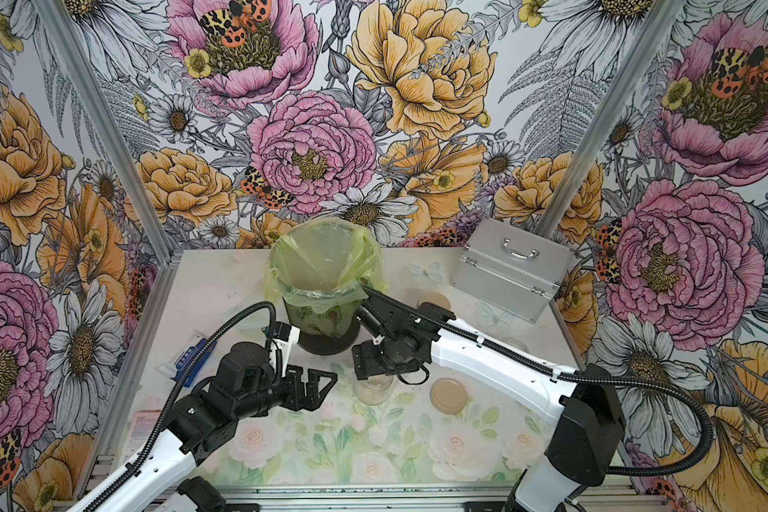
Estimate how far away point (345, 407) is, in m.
0.913
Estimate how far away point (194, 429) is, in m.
0.523
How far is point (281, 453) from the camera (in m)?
0.844
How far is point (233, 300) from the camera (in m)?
1.125
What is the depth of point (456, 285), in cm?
114.7
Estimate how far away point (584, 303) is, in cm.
103.7
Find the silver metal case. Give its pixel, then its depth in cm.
(517, 270), 98.4 cm
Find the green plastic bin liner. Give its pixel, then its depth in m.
(325, 265), 0.941 m
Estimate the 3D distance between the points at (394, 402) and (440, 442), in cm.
13.2
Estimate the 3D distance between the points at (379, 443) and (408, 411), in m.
0.104
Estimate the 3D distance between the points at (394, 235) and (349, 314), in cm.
44.5
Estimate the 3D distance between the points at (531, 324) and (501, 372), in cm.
64.9
